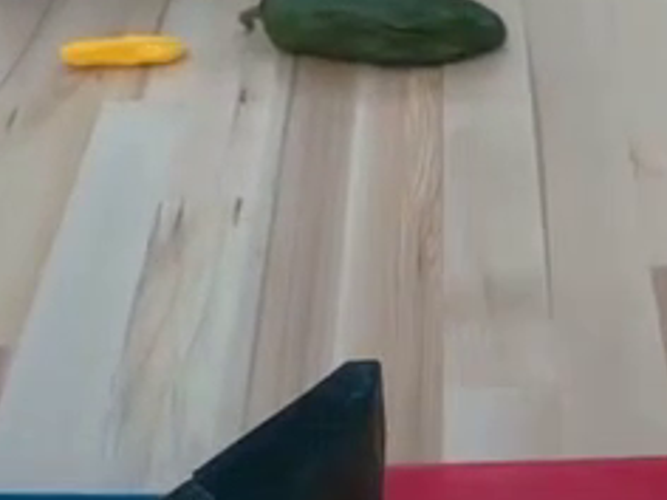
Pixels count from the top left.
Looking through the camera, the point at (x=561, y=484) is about 256 millimetres away.
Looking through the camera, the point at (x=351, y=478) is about 86 millimetres away.
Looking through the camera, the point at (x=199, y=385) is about 368 millimetres away.
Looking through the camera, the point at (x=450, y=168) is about 424 millimetres away.
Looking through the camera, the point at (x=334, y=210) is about 416 millimetres away.
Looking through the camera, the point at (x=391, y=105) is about 456 millimetres away.
